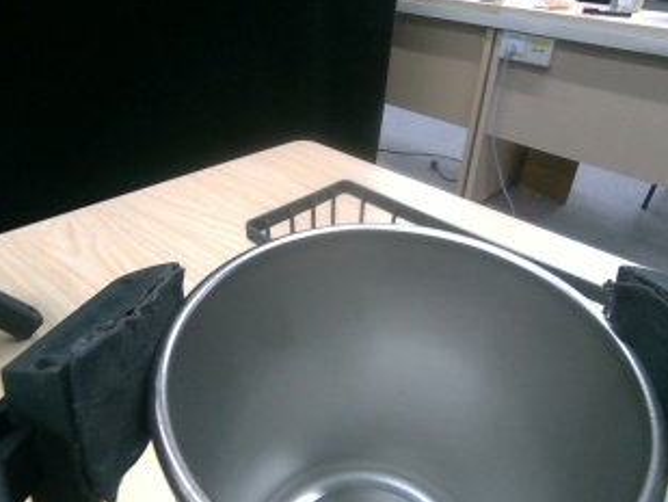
| camera range to point 199,96 | 4 feet. |
| depth reading for point 645,213 | 6 feet. |
| nearest pick (point 379,48, the steel cup @ 411,368) | The steel cup @ 411,368. |
